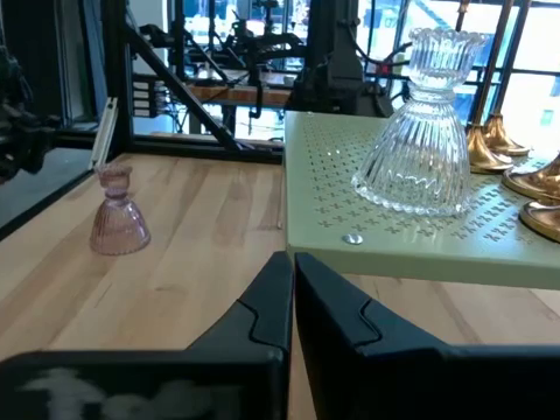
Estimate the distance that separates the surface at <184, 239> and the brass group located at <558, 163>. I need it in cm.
about 37.4 centimetres
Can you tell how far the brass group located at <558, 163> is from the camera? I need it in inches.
about 9.7 inches
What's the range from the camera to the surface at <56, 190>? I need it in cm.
about 56.9 centimetres
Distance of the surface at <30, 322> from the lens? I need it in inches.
about 12.4 inches
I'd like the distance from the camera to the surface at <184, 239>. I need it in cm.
about 46.6 centimetres
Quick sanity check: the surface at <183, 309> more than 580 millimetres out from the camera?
no
